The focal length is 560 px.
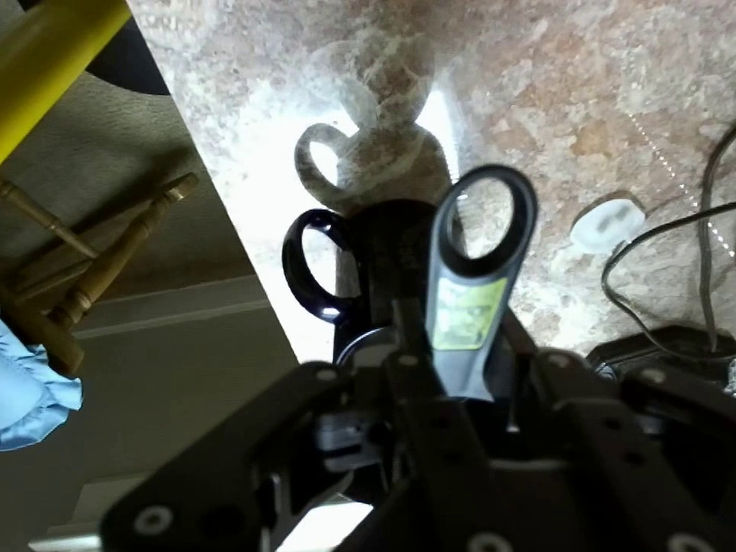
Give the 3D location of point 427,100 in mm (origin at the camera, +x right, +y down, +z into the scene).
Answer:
(30, -90, 288)

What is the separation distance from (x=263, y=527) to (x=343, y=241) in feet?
0.783

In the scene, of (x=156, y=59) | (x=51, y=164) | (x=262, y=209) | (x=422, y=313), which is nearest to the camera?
(x=422, y=313)

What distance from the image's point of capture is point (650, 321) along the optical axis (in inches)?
16.08

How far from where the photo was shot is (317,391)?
11.2 centimetres

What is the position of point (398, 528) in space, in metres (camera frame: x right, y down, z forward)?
(0.004, 0.037, 0.082)

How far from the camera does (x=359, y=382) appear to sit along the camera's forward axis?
12.6 cm

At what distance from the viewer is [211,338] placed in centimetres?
103.8

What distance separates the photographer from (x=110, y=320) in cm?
111.7

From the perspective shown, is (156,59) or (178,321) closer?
(156,59)

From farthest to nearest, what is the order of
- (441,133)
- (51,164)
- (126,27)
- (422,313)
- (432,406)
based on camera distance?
(51,164), (126,27), (441,133), (422,313), (432,406)

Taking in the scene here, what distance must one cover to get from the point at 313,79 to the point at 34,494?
876 mm

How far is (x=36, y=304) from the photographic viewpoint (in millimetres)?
900

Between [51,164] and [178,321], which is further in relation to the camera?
[178,321]

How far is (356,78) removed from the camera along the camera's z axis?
0.912 feet

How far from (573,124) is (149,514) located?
0.284m

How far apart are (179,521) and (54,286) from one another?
0.927m

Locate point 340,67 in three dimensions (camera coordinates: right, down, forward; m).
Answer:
(-0.014, -0.101, 0.274)

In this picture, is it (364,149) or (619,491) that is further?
(364,149)

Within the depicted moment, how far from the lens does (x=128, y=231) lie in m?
0.806

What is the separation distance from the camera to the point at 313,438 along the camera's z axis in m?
0.114

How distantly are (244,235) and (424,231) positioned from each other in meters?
0.112

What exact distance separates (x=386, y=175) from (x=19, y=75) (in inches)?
12.31
